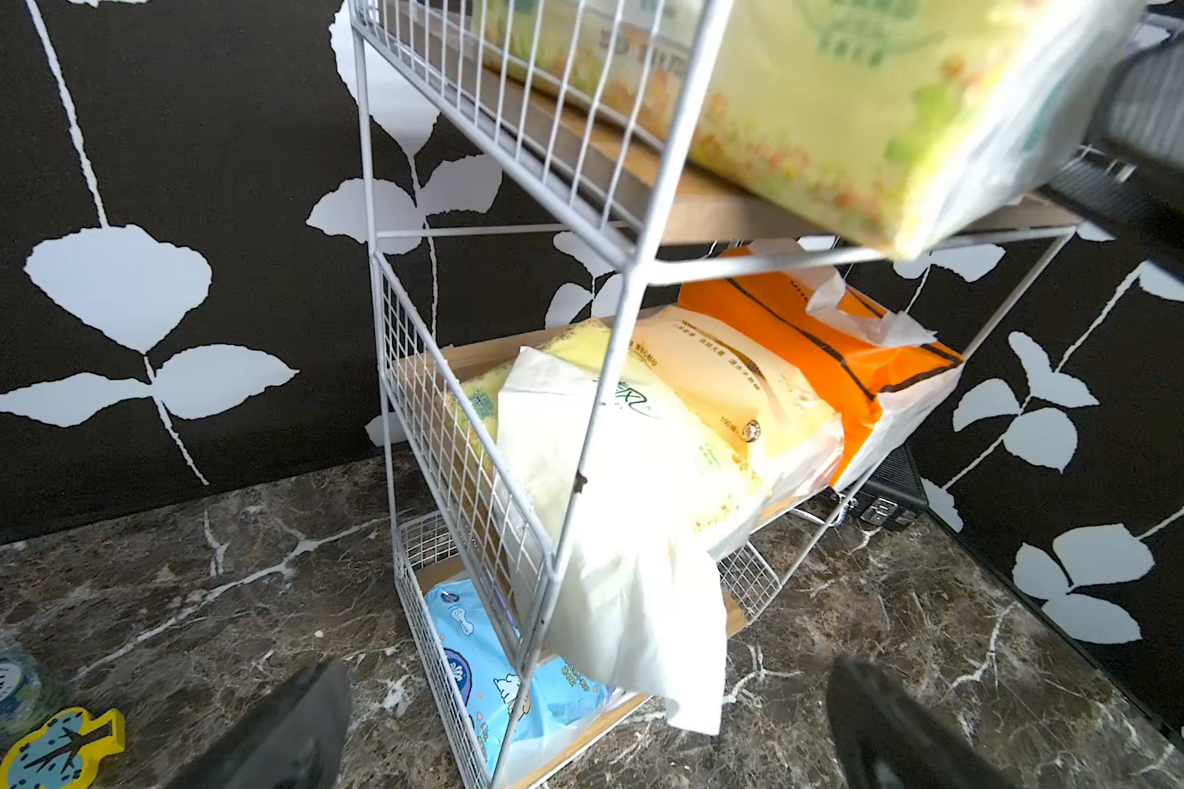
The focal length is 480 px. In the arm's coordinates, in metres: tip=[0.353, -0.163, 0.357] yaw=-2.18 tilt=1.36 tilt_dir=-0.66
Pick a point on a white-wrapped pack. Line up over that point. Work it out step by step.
White-wrapped pack: at (611, 591)
Where the gripper would land: below the image
Offset right in the image ≈ 0.014 m
Offset up in the image ≈ 0.045 m
Image right, in the arm's axes = (cos(yaw), sin(yaw)) = (cos(-2.18), sin(-2.18)) = (-0.572, -0.820)
Image up, in the arm's axes = (-sin(yaw), cos(yaw)) = (0.820, -0.572)
Move = offset right × image right + offset up × image up = 0.014 × (-0.572, -0.820) + 0.045 × (0.820, -0.572) = (0.029, -0.037) m
Goal = tip + move = (0.353, -0.163) + (0.029, -0.037) = (0.382, -0.200) m
Length of the move = √(0.029² + (-0.037)²) = 0.047 m
Lined up before moving (within 0.02 m)? 0.047 ≥ 0.02, so no
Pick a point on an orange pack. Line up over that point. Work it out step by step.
Orange pack: at (812, 332)
Where the gripper would land: below the image
Offset right in the image ≈ 0.133 m
Offset up in the image ≈ 0.201 m
Image right, in the arm's axes = (cos(yaw), sin(yaw)) = (cos(-2.18), sin(-2.18)) = (-0.572, -0.820)
Image up, in the arm's axes = (-sin(yaw), cos(yaw)) = (0.820, -0.572)
Move = offset right × image right + offset up × image up = 0.133 × (-0.572, -0.820) + 0.201 × (0.820, -0.572) = (0.089, -0.224) m
Goal = tip + move = (0.353, -0.163) + (0.089, -0.224) = (0.442, -0.387) m
Length of the move = √(0.089² + (-0.224)²) = 0.241 m
Lined up before moving (within 0.02 m)? 0.241 ≥ 0.02, so no
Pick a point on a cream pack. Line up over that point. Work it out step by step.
Cream pack: at (738, 390)
Where the gripper would land: below the image
Offset right in the image ≈ 0.079 m
Offset up in the image ≈ 0.150 m
Image right, in the arm's axes = (cos(yaw), sin(yaw)) = (cos(-2.18), sin(-2.18)) = (-0.572, -0.820)
Image up, in the arm's axes = (-sin(yaw), cos(yaw)) = (0.820, -0.572)
Move = offset right × image right + offset up × image up = 0.079 × (-0.572, -0.820) + 0.150 × (0.820, -0.572) = (0.078, -0.151) m
Goal = tip + move = (0.353, -0.163) + (0.078, -0.151) = (0.431, -0.314) m
Length of the move = √(0.078² + (-0.151)²) = 0.170 m
Lined up before moving (within 0.02 m)? 0.170 ≥ 0.02, so no
